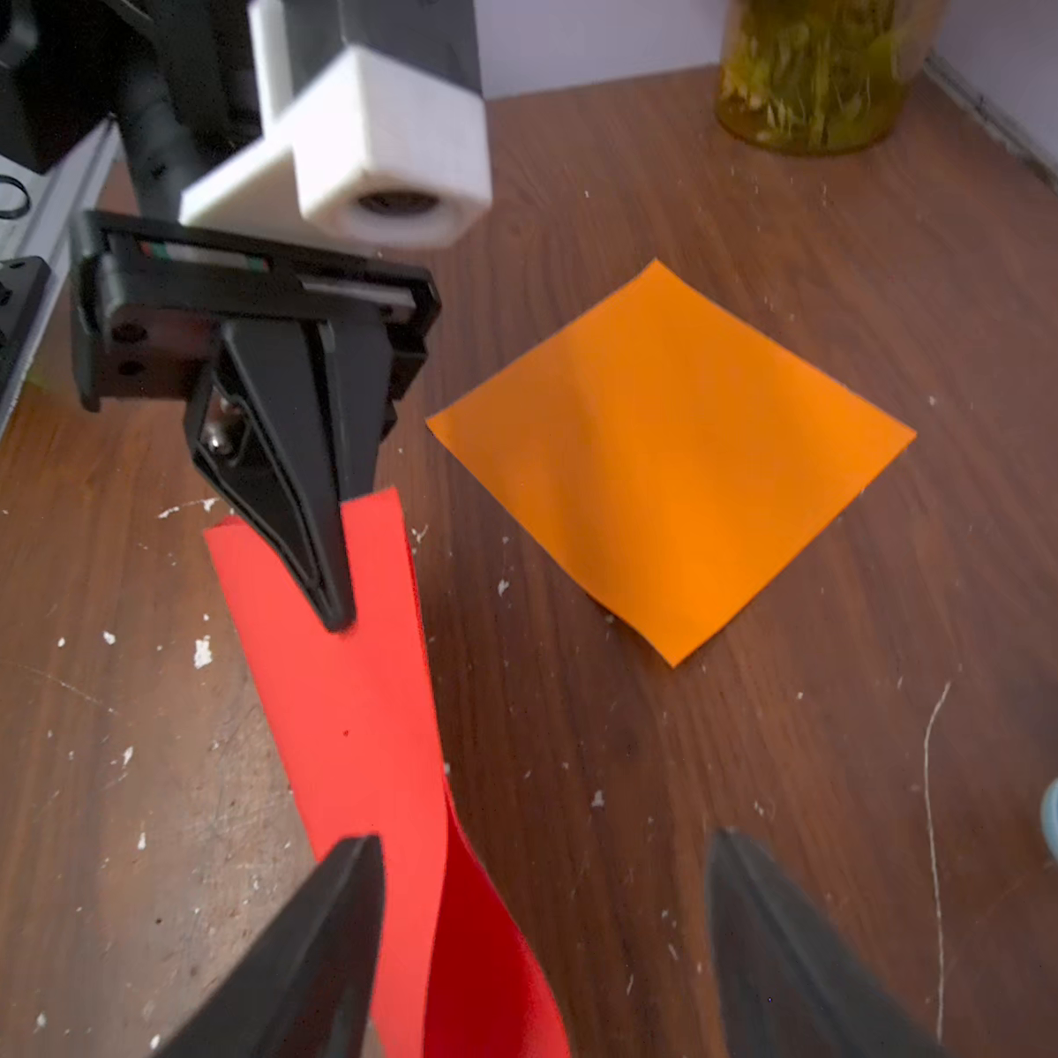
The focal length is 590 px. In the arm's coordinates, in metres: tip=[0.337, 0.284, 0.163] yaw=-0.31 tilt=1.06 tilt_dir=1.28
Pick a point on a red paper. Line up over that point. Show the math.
Red paper: at (378, 752)
Where the gripper would land: (535, 925)
Offset right in the picture ≈ -0.038 m
Offset up in the picture ≈ 0.031 m
Picture right, in the arm's axes = (cos(yaw), sin(yaw)) = (cos(-0.31), sin(-0.31)) = (0.952, -0.305)
Picture up, in the arm's axes = (-sin(yaw), cos(yaw)) = (0.305, 0.952)
Move = offset right × picture right + offset up × picture up = -0.038 × (0.952, -0.305) + 0.031 × (0.305, 0.952) = (-0.027, 0.041) m
New position = tip + move = (0.337, 0.284) + (-0.027, 0.041) = (0.310, 0.325) m
Length of the move = √((-0.027)² + 0.041²) = 0.049 m
Lined up to begin with (within 0.02 m)? 0.049 ≥ 0.02, so no
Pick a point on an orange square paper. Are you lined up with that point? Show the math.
Orange square paper: at (665, 446)
Where the gripper would land: (535, 925)
Offset right in the picture ≈ 0.074 m
Offset up in the picture ≈ 0.211 m
Picture right, in the arm's axes = (cos(yaw), sin(yaw)) = (cos(-0.31), sin(-0.31)) = (0.952, -0.305)
Picture up, in the arm's axes = (-sin(yaw), cos(yaw)) = (0.305, 0.952)
Move = offset right × picture right + offset up × picture up = 0.074 × (0.952, -0.305) + 0.211 × (0.305, 0.952) = (0.135, 0.178) m
New position = tip + move = (0.337, 0.284) + (0.135, 0.178) = (0.472, 0.462) m
Length of the move = √(0.135² + 0.178²) = 0.223 m
Lined up (within 0.02 m)? 0.223 ≥ 0.02, so no
